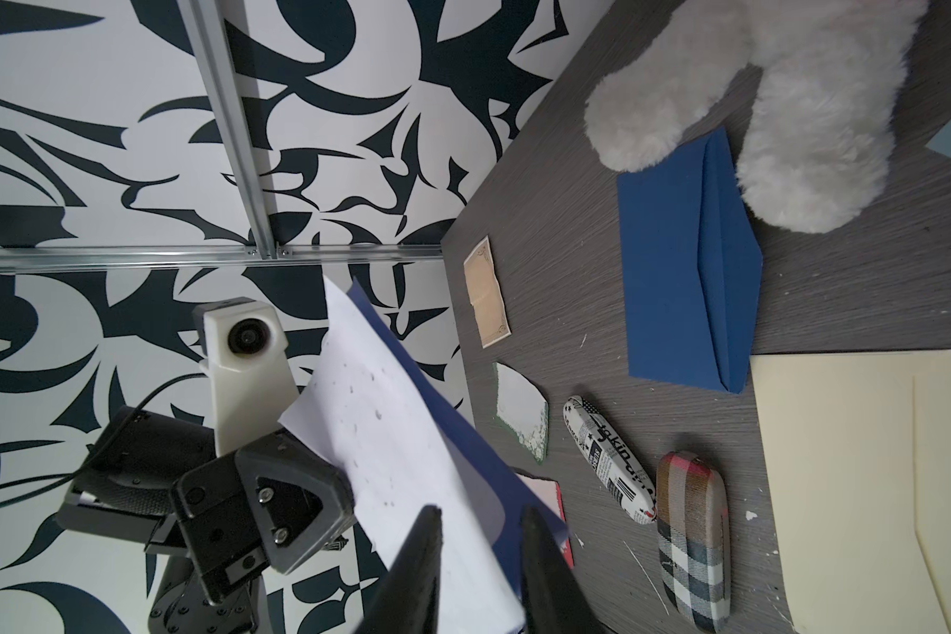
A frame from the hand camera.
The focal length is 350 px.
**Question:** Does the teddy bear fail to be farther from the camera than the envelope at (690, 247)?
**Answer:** yes

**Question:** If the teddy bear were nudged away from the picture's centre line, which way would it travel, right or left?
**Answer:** right

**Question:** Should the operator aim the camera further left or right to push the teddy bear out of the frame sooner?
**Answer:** left

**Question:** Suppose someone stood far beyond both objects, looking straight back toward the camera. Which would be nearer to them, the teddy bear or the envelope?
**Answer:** the envelope

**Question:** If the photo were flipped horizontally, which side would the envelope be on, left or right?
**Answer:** left

